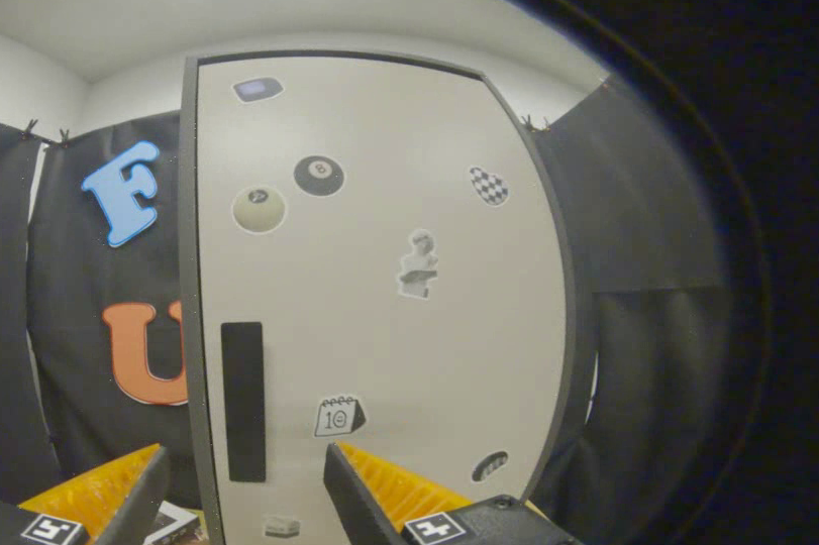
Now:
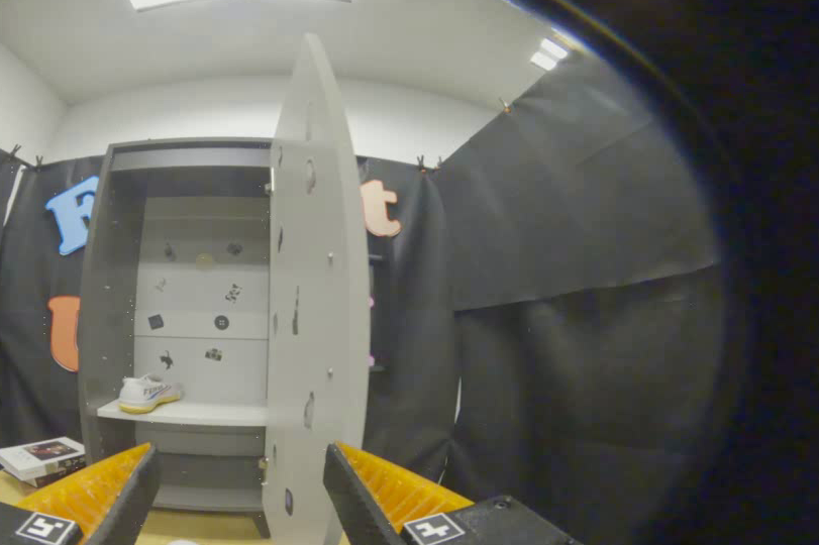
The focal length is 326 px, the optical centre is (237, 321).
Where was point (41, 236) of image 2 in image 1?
[81, 227]
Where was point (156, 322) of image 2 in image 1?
hidden
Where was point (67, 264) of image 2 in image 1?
[122, 260]
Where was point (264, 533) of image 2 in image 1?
hidden
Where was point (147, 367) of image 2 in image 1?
hidden
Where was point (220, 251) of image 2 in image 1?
hidden
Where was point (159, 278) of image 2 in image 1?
hidden
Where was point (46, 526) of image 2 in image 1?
on the gripper
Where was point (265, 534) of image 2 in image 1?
hidden
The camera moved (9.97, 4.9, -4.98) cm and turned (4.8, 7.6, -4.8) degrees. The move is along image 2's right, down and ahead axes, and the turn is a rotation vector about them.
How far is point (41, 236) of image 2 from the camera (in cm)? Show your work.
Match in image 1: (81, 227)
Lens distortion: too large to triangulate
Estimated depth ≈ 100.4 cm
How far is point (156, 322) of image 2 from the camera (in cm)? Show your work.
Match in image 1: hidden, so can't triangulate
Estimated depth ≈ 78.9 cm
